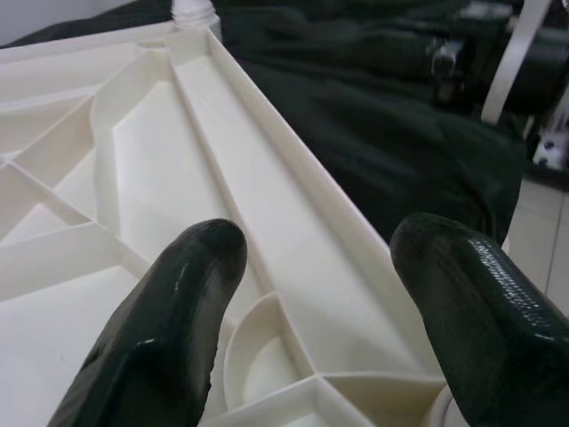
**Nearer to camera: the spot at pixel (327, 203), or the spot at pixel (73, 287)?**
The spot at pixel (73, 287).

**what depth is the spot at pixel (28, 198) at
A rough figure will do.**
0.18m.

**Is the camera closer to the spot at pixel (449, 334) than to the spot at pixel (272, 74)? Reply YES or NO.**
YES.

